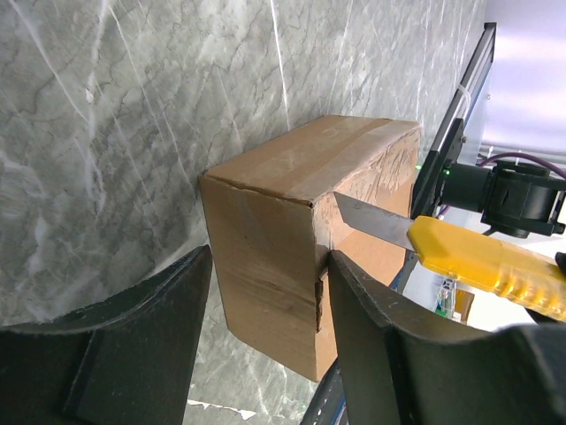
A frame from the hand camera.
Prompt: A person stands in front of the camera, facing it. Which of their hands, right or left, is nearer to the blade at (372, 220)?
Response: left

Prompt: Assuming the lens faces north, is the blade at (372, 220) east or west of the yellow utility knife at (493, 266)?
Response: west

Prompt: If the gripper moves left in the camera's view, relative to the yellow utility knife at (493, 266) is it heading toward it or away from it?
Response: away from it

